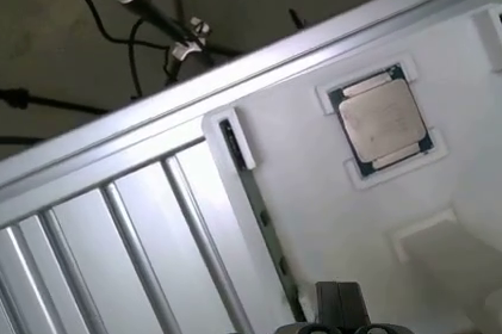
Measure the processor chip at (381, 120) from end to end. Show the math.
Actual size ≈ 5.1 cm
Opposite edges: (364, 79), (398, 162)
Size in the image = √((398 - 364)² + (162 - 79)²) = 90 px
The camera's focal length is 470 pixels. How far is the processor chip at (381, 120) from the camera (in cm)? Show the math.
Distance from the camera = focal length · actual size / size in the image = 470 · 5.1 / 90 = 26.6 cm
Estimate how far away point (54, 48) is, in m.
1.12
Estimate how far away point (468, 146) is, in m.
0.28
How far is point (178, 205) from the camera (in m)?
0.28
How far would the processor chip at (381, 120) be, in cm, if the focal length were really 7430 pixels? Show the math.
Distance from the camera = focal length · actual size / size in the image = 7430 · 5.1 / 90 = 421.0 cm
